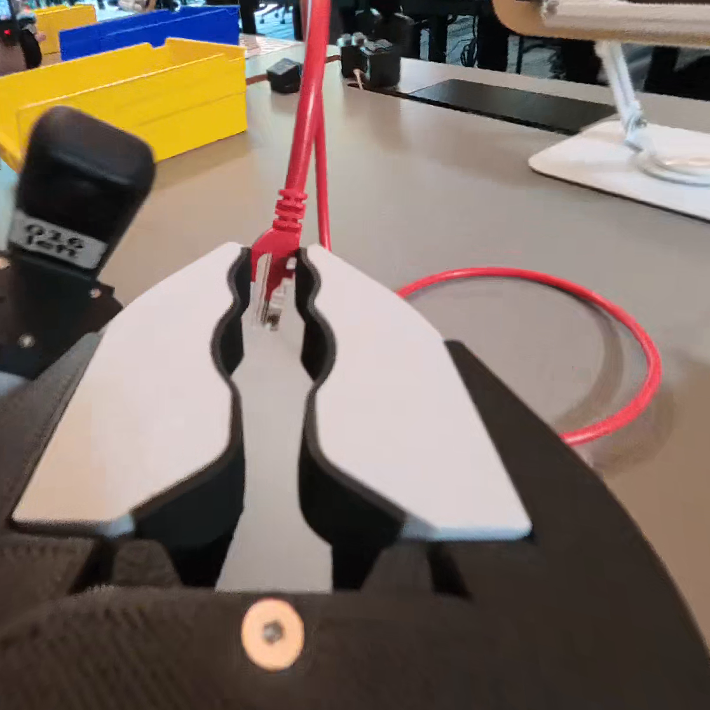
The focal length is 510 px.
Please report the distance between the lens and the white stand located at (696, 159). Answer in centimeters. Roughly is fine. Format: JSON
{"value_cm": 47}

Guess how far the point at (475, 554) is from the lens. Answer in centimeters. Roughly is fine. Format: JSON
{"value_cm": 7}

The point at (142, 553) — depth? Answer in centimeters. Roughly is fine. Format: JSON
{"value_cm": 6}

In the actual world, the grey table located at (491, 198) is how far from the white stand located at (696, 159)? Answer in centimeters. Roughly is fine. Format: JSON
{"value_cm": 17}

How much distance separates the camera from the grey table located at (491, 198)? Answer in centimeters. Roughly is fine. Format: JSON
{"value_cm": 46}

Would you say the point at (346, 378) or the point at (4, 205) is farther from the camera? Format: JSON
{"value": "point at (4, 205)"}

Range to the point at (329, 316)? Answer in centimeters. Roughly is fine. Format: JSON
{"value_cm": 10}

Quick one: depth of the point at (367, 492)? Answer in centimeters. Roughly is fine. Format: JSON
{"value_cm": 7}

